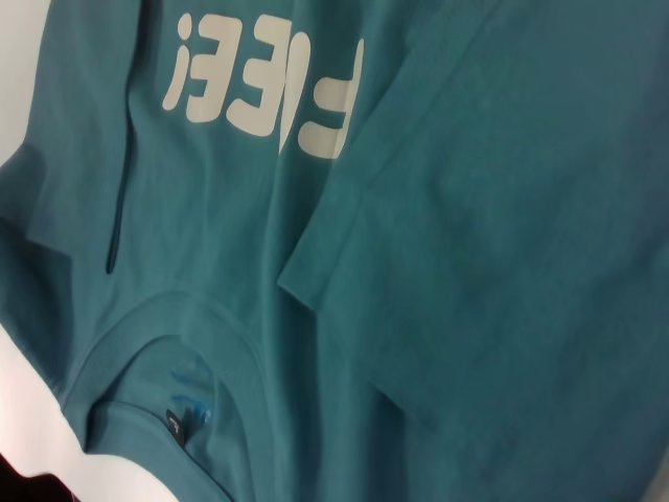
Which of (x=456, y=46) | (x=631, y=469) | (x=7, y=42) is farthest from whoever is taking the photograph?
(x=7, y=42)

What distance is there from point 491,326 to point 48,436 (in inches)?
13.96

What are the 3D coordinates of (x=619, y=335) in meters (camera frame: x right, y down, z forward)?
(0.082, 0.024, 0.188)

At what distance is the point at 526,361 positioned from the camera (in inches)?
8.11

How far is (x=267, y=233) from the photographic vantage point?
0.28 meters

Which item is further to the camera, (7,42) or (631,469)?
(7,42)

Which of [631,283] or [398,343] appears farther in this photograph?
[398,343]

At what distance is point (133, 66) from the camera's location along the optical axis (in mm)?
381

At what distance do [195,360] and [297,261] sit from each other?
3.76 inches

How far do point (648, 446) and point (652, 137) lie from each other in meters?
0.09

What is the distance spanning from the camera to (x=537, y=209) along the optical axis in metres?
0.20

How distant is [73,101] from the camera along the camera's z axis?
1.377ft

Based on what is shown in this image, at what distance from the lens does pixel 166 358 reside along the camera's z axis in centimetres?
34.5

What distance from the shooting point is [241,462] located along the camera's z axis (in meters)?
0.30

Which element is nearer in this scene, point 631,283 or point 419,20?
point 631,283

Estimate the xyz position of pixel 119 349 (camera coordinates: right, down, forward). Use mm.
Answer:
(-130, 56, 376)

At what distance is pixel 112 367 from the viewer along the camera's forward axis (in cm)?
38.1

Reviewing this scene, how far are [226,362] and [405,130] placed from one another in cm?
14.4

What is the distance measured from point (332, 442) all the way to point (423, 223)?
0.10m

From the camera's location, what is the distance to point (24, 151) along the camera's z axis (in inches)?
18.45

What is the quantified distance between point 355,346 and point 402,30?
0.404ft

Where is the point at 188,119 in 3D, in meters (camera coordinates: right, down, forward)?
(-0.082, -0.073, 0.344)

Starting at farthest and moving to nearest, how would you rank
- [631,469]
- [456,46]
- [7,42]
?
[7,42]
[456,46]
[631,469]
